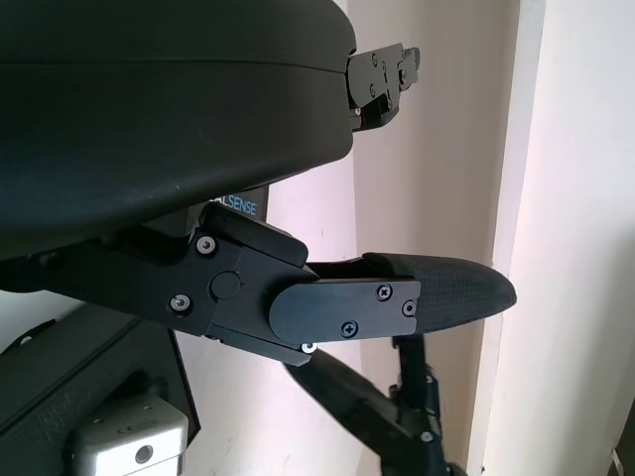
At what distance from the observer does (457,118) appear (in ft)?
1.402

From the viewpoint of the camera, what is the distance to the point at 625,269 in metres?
0.422

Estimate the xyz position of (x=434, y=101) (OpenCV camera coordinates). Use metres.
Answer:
(0.130, -0.150, 0.430)

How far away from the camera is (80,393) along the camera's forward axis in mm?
119

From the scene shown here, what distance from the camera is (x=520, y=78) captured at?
1.206ft

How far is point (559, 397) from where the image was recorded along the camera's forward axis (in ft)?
1.656

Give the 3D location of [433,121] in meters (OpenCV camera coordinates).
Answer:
(0.131, -0.130, 0.439)

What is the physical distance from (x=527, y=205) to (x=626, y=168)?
9.5 cm

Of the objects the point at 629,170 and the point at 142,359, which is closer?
the point at 142,359

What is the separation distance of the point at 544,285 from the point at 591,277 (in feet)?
0.159

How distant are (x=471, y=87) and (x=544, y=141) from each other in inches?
3.73

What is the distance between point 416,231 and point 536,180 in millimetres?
145

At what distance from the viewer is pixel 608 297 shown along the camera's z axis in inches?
17.24

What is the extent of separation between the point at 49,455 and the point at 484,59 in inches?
17.69

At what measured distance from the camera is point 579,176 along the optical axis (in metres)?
0.406

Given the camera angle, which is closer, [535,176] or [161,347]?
[161,347]

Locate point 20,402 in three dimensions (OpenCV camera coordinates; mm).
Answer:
(-81, 46, 106)

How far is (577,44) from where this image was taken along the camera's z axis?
369 mm

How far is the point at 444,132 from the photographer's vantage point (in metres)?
0.438

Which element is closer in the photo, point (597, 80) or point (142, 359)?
point (142, 359)
